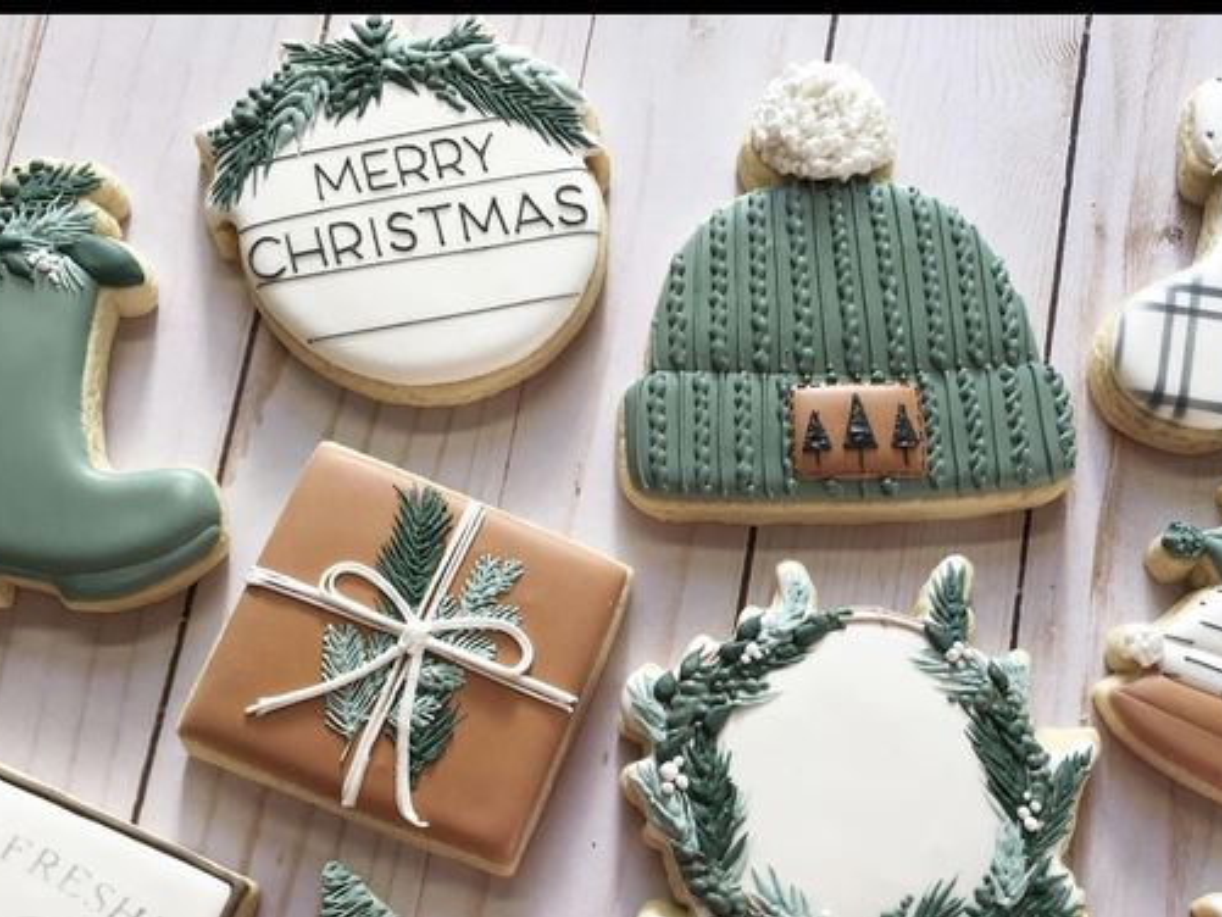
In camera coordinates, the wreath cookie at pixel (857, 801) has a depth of 18 inches.
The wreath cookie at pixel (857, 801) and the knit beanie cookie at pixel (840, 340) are 4 inches apart.
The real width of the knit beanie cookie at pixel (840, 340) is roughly 3 inches.
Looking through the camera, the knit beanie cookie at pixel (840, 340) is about 18 inches away.
